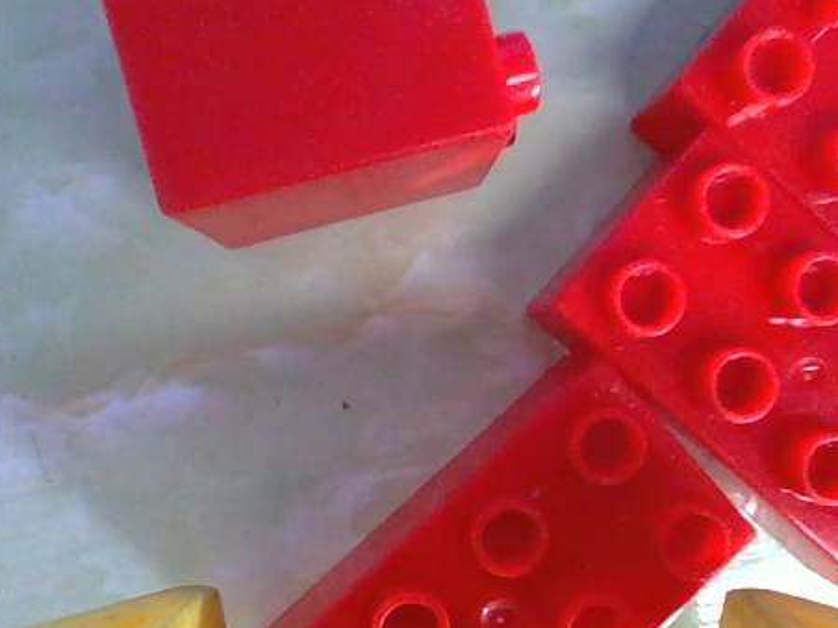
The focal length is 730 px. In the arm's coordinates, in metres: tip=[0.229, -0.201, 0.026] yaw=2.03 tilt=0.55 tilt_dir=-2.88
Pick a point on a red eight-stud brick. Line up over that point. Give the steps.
Red eight-stud brick: pixel (499, 586)
Spot straight below the gripper: (469, 578)
Error right in the picture ≈ 0.003 m
Error up in the picture ≈ 0.001 m
Picture right, in the arm's axes = (cos(yaw), sin(yaw)) = (cos(2.03), sin(2.03)) = (-0.443, 0.896)
Picture up, in the arm's axes = (-sin(yaw), cos(yaw)) = (-0.896, -0.443)
Move = error right * picture right + error up * picture up = 0.003 * (-0.443, 0.896) + 0.001 * (-0.896, -0.443) = (-0.002, 0.002) m
New position = tip + move = (0.229, -0.201) + (-0.002, 0.002) = (0.227, -0.199) m
Length of the move = sqrt((-0.002)^2 + 0.002^2) = 0.003 m
Lined up to begin with (within 0.02 m)? 0.003 < 0.02, so yes
